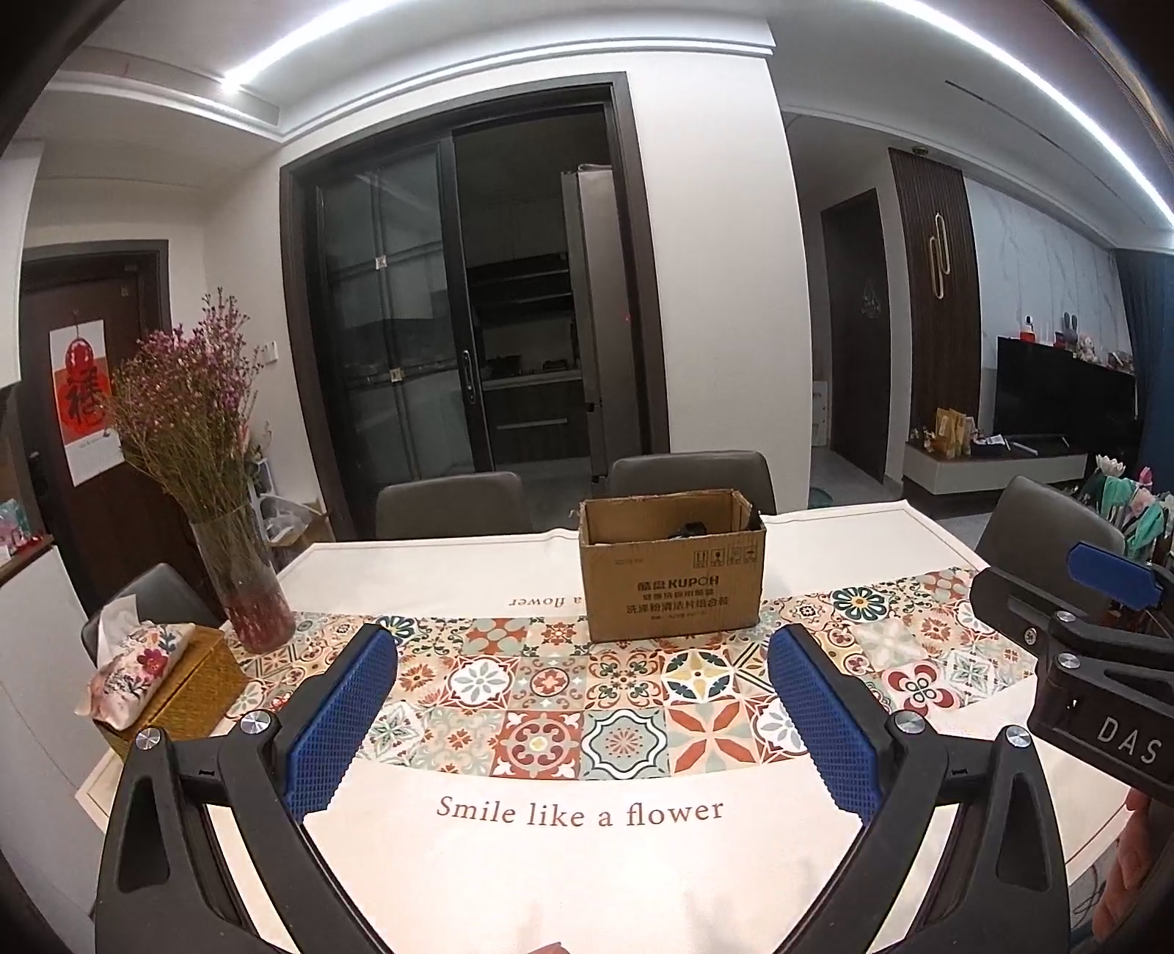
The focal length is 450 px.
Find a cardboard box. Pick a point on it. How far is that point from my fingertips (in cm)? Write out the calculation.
Where the fingertips would meet: at (581, 616), depth ≈ 13.1 cm
Cardboard box: at (650, 584), depth ≈ 55.8 cm
Ahead = object depth − fingertip depth = 55.8 − 13.1 = 42.7 cm
Right of the fingertips ≈ 8.6 cm
Down from the fingertips ≈ 7.3 cm
Total distance = √(ahead² + right² + down²) = √(42.7² + 8.6² + 7.3²) = 44.2 cm
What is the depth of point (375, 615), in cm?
70.9
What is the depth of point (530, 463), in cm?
382.3
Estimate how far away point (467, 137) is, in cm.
158.2
